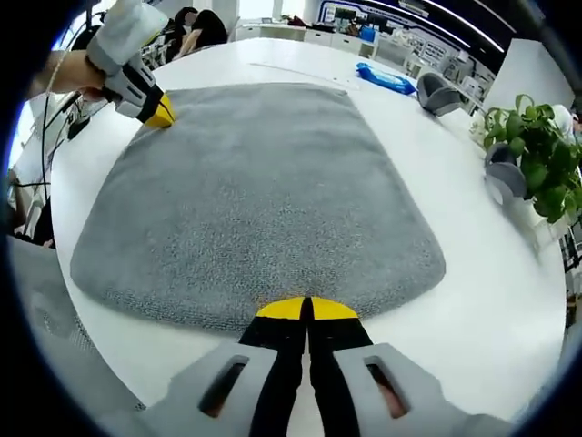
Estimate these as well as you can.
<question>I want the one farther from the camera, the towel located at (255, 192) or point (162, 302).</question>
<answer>Looks like the towel located at (255, 192).</answer>
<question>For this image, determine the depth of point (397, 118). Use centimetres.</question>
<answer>Roughly 29.4 centimetres.</answer>
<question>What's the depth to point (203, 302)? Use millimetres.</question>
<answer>About 108 millimetres from the camera.</answer>
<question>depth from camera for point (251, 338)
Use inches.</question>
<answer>Point (251, 338) sits about 2.6 inches away.</answer>
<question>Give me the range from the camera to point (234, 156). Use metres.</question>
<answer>Point (234, 156) sits about 0.178 metres away.</answer>
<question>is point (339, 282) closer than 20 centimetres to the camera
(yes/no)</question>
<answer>yes</answer>
